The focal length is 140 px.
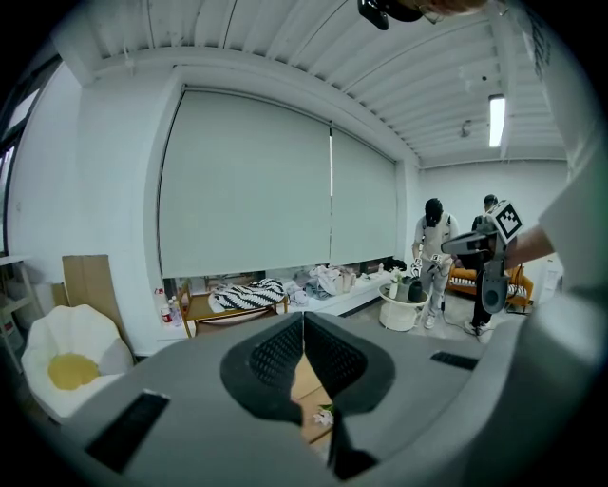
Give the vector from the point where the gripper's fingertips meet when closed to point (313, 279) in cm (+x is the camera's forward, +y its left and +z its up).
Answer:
(156.9, -11.7, -37.9)

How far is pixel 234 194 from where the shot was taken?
1140 mm

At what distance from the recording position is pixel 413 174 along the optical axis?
2521 mm

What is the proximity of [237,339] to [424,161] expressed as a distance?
430.9cm

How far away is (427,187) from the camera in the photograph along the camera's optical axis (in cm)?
267.5

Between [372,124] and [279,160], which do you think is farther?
[372,124]

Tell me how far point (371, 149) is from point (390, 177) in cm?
68.8

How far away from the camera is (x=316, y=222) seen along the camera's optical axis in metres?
1.582

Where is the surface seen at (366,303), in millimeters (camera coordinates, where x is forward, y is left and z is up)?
(1946, -950, -910)

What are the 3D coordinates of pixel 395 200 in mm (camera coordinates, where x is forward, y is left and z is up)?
(2447, -1811, 834)

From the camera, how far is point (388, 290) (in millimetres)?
1524

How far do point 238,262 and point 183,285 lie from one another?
1.697 feet

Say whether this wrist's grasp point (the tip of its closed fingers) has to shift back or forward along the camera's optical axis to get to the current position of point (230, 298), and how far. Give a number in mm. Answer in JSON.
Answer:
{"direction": "forward", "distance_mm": 681}

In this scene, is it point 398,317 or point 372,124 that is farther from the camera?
point 372,124

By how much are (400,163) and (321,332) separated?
339.4cm

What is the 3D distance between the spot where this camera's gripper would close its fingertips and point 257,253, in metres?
1.260

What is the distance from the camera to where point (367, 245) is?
6.843ft

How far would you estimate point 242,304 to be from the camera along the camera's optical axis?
0.774 meters

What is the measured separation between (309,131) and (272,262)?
1519 mm

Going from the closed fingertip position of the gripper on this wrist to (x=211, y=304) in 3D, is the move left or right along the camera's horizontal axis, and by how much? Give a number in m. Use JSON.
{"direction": "left", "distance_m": 0.597}

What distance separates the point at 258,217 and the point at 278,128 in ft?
3.140

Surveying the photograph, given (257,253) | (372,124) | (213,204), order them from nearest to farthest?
(213,204), (257,253), (372,124)

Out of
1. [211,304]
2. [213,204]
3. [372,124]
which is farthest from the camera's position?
[372,124]

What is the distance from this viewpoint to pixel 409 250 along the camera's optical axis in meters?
2.552

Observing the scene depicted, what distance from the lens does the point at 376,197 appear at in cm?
211.6

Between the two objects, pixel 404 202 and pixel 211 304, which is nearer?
pixel 211 304

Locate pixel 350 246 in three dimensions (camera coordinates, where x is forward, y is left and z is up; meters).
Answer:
(1.894, -0.646, -0.052)
